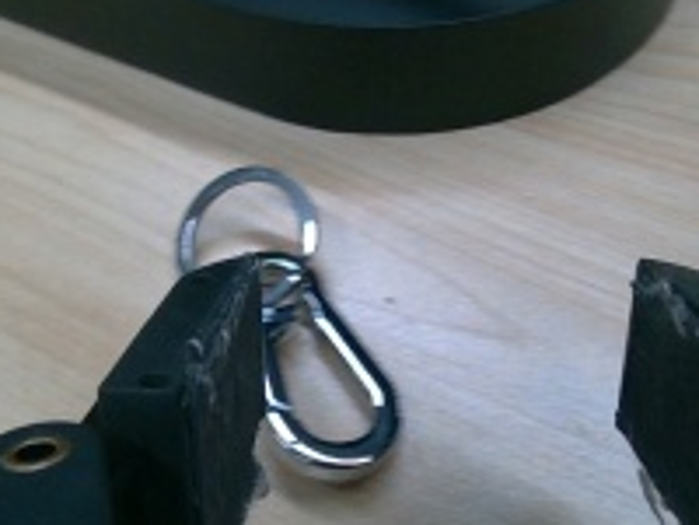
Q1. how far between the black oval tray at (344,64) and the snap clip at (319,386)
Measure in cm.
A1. The distance from the black oval tray at (344,64) to the snap clip at (319,386) is 6.6 cm.

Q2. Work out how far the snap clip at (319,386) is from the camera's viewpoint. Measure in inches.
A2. Seen from the camera, the snap clip at (319,386) lies at a depth of 5.5 in.

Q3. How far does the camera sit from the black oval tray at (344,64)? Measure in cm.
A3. The range from the camera to the black oval tray at (344,64) is 15.7 cm.

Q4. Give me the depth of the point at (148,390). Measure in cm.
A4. The distance between the lens and the point at (148,390) is 7.1 cm.

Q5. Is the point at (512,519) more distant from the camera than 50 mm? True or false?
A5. True.

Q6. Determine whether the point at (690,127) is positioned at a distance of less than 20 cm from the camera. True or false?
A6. True.

